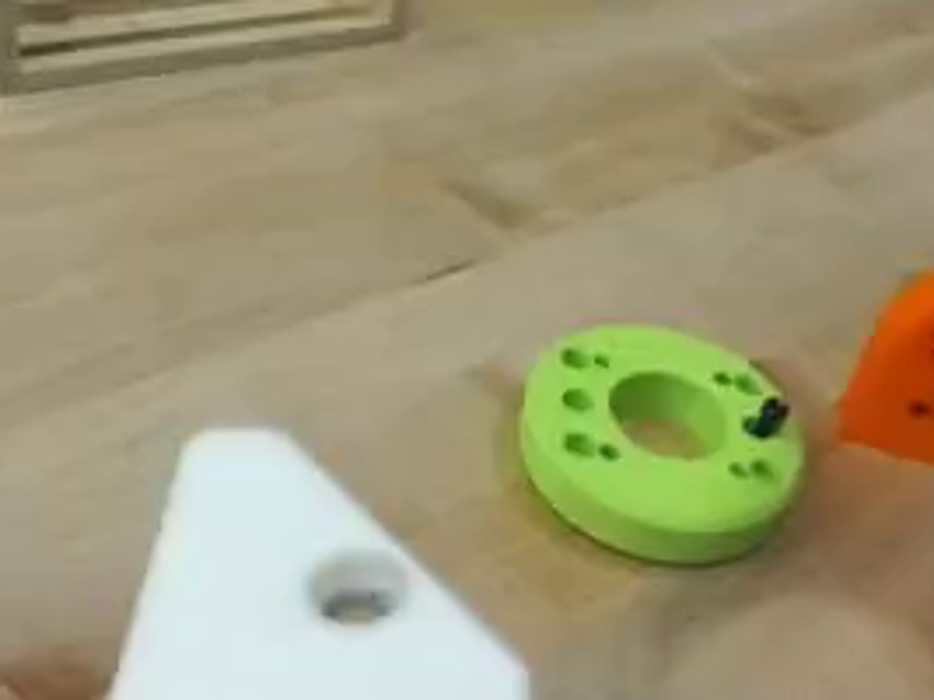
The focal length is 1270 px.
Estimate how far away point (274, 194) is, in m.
0.472
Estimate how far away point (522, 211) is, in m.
0.496
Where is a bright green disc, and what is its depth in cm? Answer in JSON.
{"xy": [652, 463], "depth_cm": 37.2}
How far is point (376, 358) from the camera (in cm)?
41.4
